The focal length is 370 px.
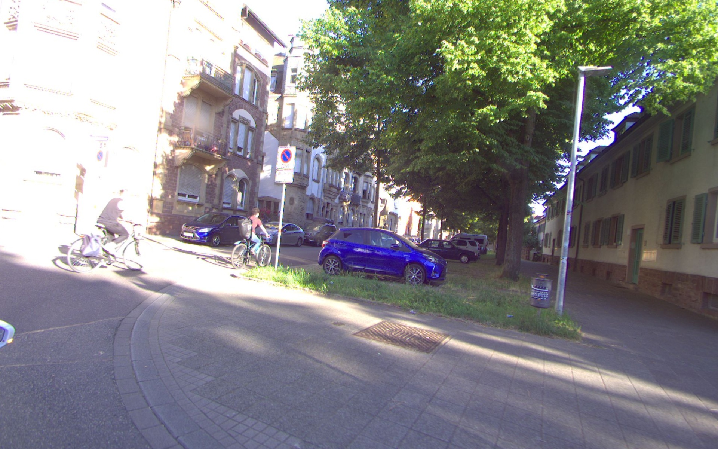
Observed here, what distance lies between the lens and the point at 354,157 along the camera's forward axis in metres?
18.9

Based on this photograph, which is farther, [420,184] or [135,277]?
[420,184]

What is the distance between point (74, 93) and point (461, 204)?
27.1 metres

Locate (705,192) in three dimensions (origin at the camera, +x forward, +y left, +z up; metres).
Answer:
(10.36, -9.69, 1.15)

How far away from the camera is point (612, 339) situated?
6128 millimetres

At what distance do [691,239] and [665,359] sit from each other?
785 centimetres

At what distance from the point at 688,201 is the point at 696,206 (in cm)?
57

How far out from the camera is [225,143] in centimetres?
2103

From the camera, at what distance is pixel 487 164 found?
36.7 ft

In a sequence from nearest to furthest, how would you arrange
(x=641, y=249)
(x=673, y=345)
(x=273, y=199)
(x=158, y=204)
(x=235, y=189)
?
(x=673, y=345) → (x=641, y=249) → (x=158, y=204) → (x=235, y=189) → (x=273, y=199)

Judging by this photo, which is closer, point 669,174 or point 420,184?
point 669,174

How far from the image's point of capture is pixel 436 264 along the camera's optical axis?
10253 millimetres

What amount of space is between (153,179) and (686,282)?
21.6 meters

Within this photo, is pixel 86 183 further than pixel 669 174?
Yes

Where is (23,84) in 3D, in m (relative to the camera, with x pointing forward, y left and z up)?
(13.83, 12.62, 5.40)

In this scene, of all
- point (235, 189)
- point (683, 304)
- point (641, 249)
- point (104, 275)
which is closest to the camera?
point (104, 275)

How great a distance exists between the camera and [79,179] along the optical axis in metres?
15.1

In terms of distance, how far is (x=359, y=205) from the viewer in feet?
149

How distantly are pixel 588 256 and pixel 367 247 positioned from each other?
17.6 m

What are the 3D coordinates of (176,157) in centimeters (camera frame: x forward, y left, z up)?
(1906, 953, 383)

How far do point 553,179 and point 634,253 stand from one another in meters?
4.55

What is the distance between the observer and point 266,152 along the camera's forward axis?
32.3 metres

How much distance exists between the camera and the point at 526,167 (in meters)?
10.8
